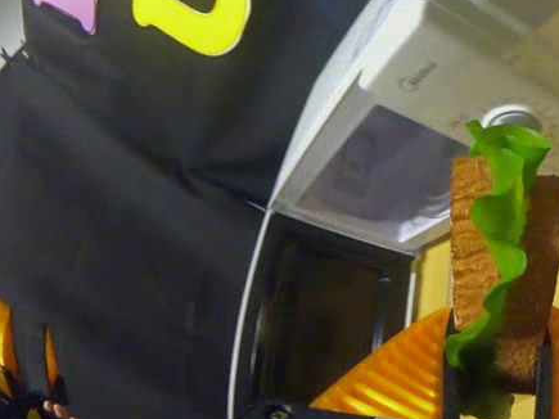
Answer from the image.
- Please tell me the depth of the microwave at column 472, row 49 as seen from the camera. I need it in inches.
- approx. 8.2 inches
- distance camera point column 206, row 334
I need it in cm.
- approx. 128.2 centimeters
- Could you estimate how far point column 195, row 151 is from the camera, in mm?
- approx. 1037 millimeters
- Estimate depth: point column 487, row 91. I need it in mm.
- approx. 232 millimeters
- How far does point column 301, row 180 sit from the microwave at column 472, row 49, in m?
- approx. 0.306 meters
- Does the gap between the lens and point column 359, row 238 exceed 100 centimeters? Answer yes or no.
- no
